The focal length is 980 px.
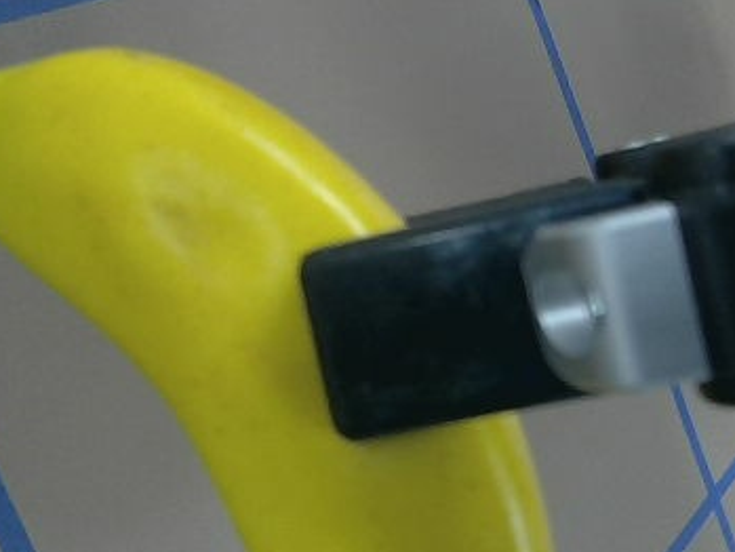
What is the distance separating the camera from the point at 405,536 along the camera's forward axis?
0.375 ft

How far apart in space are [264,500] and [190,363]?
0.02 metres

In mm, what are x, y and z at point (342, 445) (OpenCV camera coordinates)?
(-3, 19, 113)

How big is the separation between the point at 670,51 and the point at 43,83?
609mm

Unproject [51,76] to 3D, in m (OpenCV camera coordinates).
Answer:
(-0.040, -0.025, 0.123)

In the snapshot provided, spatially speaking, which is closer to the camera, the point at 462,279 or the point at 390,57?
the point at 462,279

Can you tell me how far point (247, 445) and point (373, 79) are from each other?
37.0cm

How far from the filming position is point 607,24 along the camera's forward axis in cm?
61.5

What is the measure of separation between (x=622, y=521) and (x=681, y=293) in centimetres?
50.4

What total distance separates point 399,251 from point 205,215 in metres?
0.03

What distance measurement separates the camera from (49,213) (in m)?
0.12

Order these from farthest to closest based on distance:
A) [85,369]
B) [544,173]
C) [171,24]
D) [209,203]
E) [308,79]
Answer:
[544,173]
[308,79]
[171,24]
[85,369]
[209,203]

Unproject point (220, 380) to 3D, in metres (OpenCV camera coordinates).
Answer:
(-0.017, 0.012, 0.115)

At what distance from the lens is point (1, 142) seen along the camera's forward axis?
0.12 meters

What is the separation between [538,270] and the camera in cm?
9.1

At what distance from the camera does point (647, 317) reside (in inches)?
3.31

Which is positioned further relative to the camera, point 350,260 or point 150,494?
point 150,494

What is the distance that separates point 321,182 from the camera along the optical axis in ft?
0.38

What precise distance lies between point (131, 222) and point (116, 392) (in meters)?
0.25

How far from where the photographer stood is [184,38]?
1.296ft

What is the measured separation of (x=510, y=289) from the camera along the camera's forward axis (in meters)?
0.10

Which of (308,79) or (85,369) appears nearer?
(85,369)

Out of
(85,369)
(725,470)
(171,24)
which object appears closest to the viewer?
(85,369)
